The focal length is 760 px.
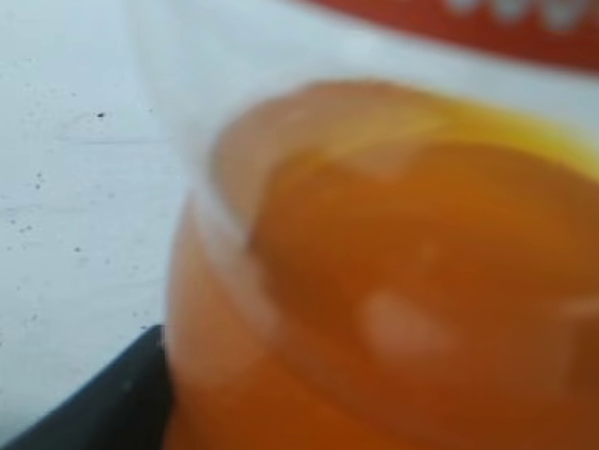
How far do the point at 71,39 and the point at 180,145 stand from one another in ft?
0.22

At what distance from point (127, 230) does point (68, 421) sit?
10.8 cm

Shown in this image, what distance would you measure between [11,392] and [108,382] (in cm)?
6.7

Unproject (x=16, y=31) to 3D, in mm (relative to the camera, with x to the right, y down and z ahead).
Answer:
(-97, -67, 269)

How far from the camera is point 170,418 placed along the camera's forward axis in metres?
0.11

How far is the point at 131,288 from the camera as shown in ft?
0.58

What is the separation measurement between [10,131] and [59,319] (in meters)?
0.08

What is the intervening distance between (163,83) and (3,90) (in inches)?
1.90

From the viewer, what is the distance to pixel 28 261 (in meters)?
0.18

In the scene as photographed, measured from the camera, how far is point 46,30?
0.890ft

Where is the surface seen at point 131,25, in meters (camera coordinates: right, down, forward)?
(-0.061, -0.073, 0.281)

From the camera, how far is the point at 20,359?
0.527ft

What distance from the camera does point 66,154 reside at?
0.706ft

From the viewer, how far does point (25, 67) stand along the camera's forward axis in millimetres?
251

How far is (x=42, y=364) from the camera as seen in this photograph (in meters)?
0.16

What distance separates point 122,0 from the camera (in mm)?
296

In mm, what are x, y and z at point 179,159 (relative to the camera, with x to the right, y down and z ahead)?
(-34, -19, 220)
